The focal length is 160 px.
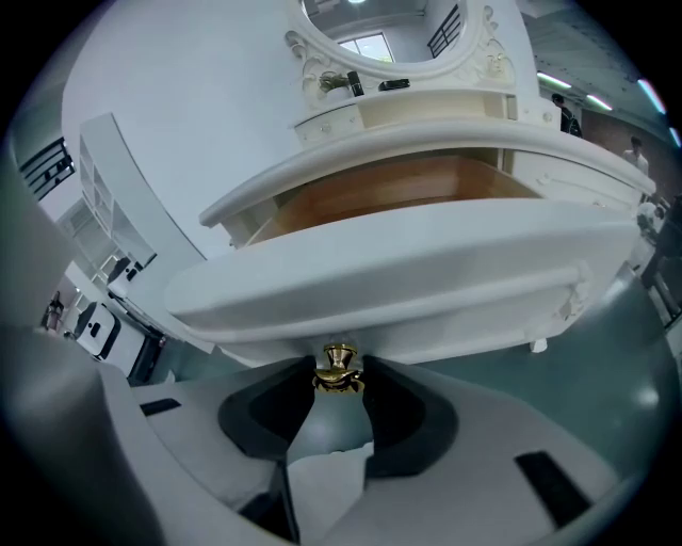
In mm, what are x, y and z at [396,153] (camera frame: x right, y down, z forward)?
(57, -125, 136)

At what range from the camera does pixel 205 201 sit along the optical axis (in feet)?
2.195

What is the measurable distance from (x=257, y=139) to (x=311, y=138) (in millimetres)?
308

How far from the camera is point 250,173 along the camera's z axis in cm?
55.6

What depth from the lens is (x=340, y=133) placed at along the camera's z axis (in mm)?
321

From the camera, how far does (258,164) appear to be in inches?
20.80

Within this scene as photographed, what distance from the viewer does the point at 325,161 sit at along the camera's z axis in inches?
5.69

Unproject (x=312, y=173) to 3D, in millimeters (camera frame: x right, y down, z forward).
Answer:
(-30, -110, 155)

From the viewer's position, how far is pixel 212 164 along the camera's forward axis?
0.524 metres

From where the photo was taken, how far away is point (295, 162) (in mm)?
147

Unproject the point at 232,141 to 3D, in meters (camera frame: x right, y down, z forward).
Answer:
(-0.430, -0.533, 0.454)

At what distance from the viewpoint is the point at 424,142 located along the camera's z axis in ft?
0.404

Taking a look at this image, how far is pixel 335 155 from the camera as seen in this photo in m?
0.139
